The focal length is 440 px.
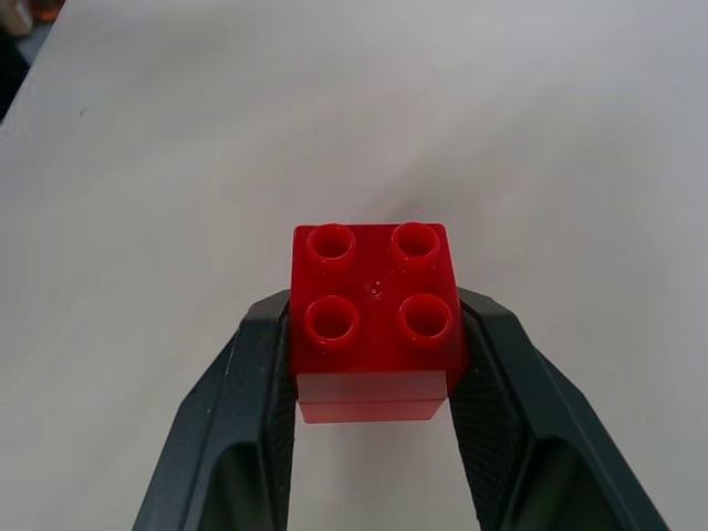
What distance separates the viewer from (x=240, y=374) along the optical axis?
0.211ft

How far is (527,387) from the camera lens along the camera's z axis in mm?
62

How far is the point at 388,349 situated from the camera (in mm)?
75

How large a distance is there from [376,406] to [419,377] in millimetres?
17

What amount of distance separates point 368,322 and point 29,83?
20.6 centimetres

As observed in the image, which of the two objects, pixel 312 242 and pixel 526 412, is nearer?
pixel 526 412

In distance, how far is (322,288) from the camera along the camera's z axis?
81 millimetres

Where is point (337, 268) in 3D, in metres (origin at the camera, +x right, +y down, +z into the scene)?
(-0.001, 0.001, 0.082)

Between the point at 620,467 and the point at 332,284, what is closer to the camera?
the point at 620,467

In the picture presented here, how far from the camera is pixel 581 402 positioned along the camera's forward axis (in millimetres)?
61

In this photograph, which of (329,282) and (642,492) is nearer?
(642,492)

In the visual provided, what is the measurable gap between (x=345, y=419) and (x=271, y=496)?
1.18 inches

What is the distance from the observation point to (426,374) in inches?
2.91

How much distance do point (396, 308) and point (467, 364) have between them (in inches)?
0.61

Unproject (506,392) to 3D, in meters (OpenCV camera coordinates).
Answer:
(0.023, 0.019, 0.062)

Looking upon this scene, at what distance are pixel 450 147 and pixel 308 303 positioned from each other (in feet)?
0.342

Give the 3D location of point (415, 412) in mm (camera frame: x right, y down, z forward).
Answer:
(14, 31, 90)

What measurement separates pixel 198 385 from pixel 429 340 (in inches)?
1.46

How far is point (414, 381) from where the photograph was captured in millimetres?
77

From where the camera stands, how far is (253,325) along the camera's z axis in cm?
7.3

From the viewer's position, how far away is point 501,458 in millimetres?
63
